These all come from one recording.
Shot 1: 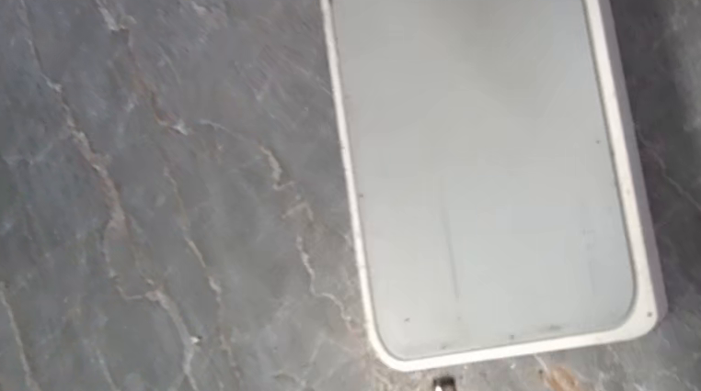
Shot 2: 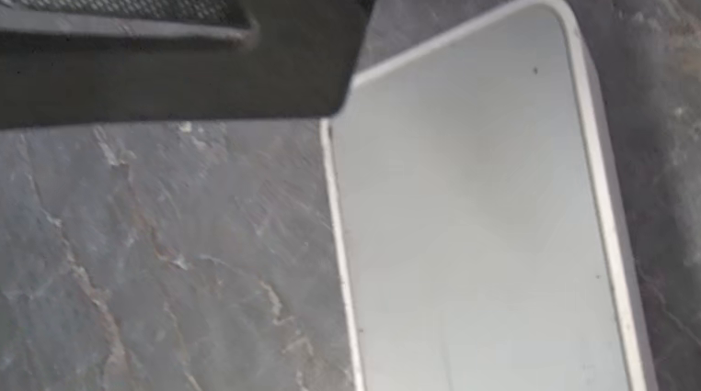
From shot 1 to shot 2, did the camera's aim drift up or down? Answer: up
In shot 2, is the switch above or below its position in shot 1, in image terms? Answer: below
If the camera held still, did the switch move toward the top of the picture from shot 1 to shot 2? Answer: no
